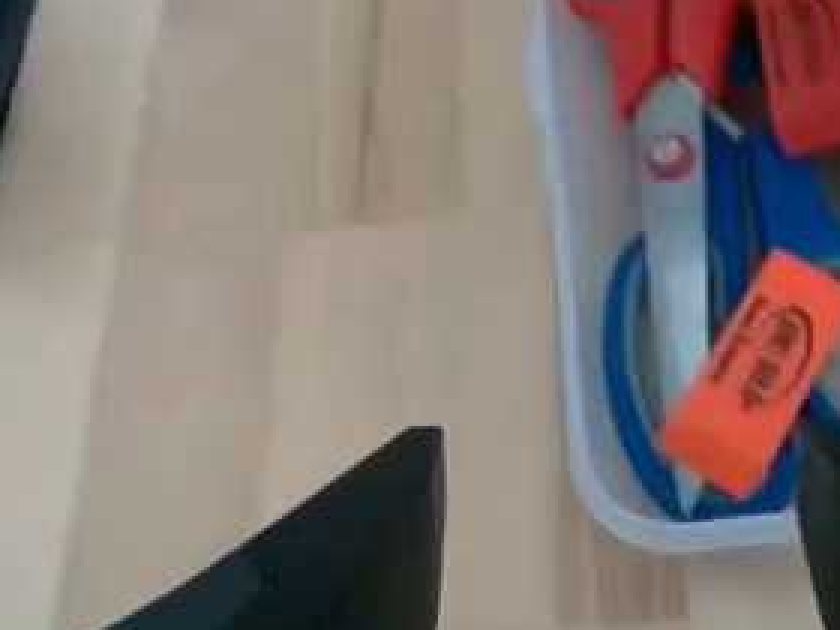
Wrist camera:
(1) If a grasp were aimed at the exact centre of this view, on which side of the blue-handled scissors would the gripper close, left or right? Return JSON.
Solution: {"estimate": "left"}
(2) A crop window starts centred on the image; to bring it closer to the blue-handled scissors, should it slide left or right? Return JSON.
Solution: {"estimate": "right"}
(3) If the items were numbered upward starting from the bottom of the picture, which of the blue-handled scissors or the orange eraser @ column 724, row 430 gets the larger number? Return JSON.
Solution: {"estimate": "the blue-handled scissors"}
